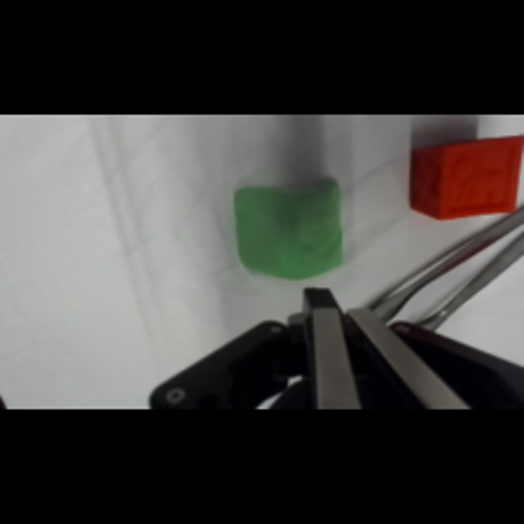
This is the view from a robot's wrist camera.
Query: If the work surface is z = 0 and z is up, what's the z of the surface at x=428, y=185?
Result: 2.9cm
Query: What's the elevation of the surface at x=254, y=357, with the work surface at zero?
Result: 19.0cm
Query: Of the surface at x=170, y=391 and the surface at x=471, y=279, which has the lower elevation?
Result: the surface at x=471, y=279
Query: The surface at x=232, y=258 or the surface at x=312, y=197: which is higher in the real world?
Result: the surface at x=312, y=197
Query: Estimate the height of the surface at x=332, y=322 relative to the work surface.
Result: 17.7cm
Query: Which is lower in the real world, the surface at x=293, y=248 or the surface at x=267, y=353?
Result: the surface at x=293, y=248
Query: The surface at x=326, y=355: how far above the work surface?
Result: 19.8cm
